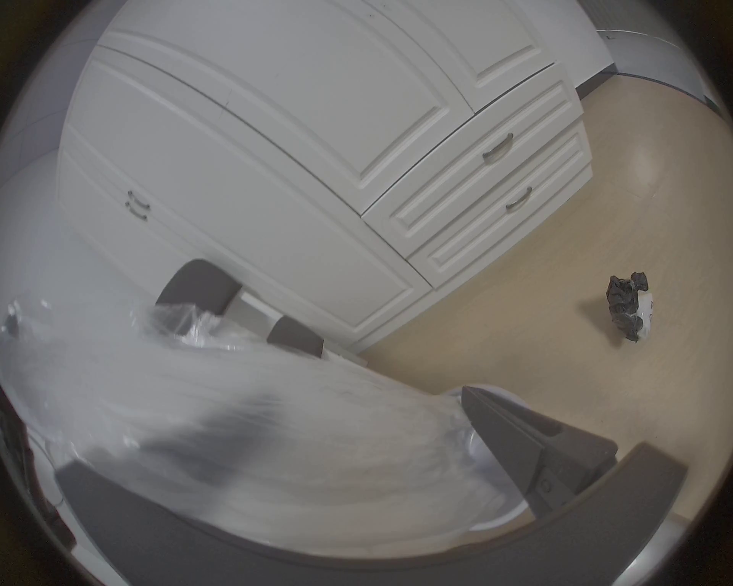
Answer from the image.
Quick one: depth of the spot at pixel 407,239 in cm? 53.8
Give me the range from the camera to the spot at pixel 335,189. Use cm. 44.7
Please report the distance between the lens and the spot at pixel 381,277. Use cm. 63.0
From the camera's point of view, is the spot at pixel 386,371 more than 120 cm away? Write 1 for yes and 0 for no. 0
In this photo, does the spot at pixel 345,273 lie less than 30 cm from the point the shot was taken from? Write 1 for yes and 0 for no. 0
